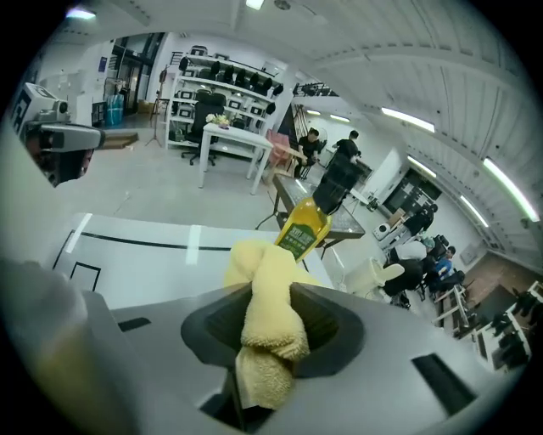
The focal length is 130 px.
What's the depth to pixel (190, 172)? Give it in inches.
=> around 68.8 inches
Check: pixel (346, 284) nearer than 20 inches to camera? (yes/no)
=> no
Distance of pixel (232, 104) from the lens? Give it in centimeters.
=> around 197.8 centimeters
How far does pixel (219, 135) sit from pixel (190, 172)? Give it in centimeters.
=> around 90.2 centimeters
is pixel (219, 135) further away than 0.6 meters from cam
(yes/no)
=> yes
